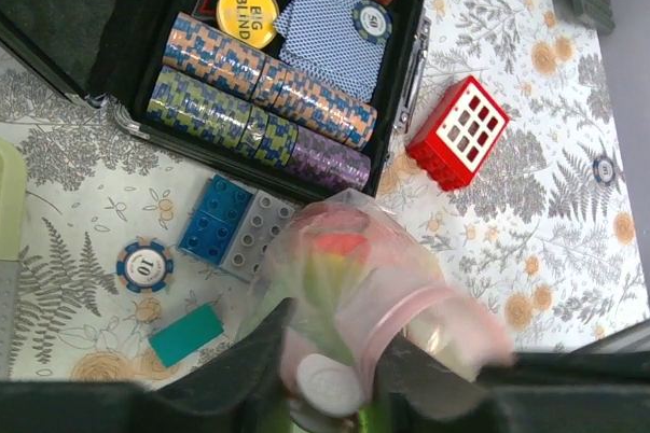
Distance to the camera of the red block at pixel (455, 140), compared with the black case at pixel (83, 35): farther.
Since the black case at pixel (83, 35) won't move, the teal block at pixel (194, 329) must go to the left in the image to meet it.
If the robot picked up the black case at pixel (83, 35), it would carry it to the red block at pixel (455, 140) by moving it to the right in the frame.
